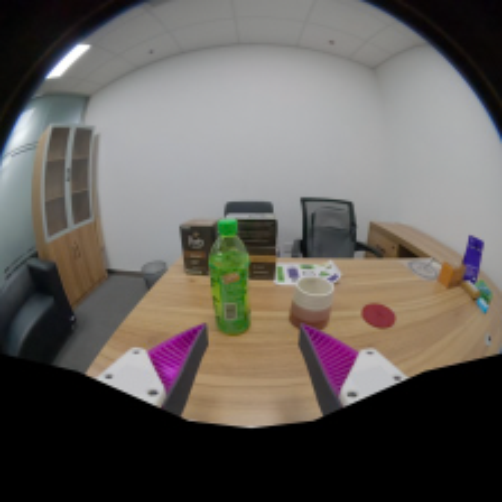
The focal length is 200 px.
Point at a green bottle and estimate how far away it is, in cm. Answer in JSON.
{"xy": [229, 258], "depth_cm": 30.3}
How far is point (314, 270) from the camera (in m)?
0.609
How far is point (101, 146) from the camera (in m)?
1.552
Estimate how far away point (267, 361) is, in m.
0.291
